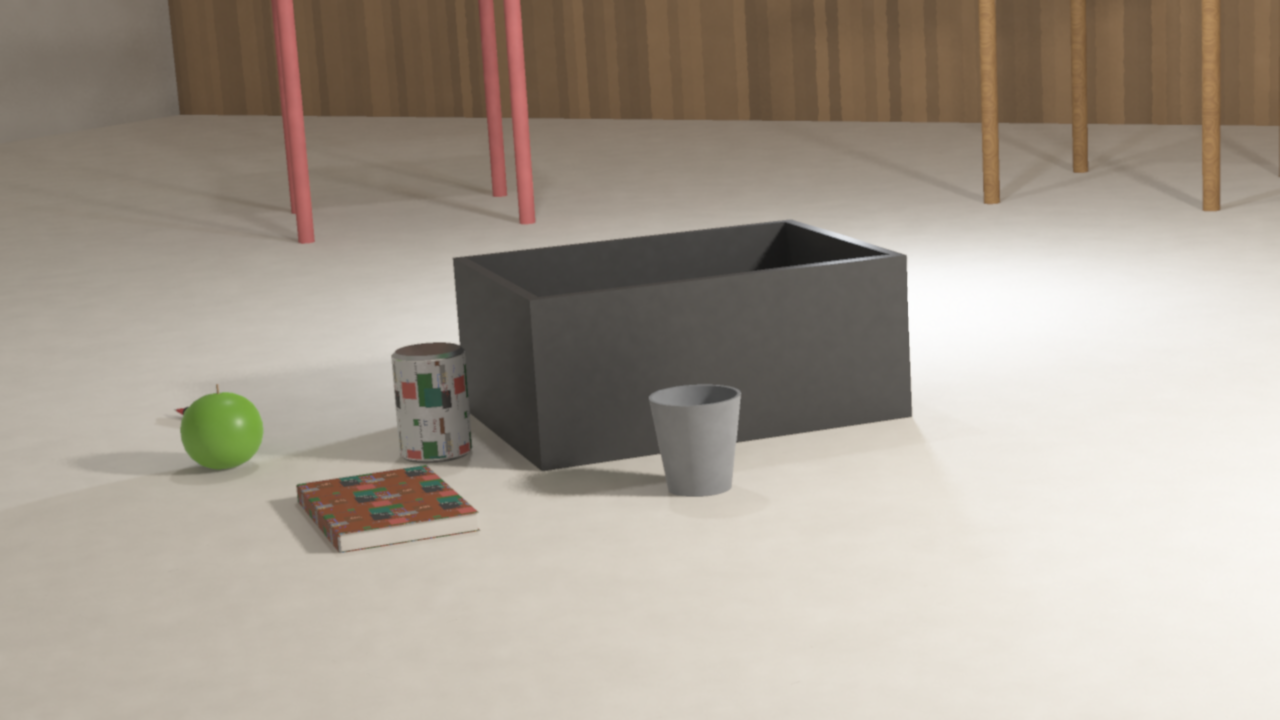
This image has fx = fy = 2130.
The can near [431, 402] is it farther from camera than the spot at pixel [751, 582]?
Yes.
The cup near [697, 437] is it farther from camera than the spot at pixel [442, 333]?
No.
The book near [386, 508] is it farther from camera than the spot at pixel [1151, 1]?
No.
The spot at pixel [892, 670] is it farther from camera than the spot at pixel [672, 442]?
No.
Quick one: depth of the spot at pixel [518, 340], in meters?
Somewhere near 2.1 m.
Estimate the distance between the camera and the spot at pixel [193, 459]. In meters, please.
Depth: 2.1 m.
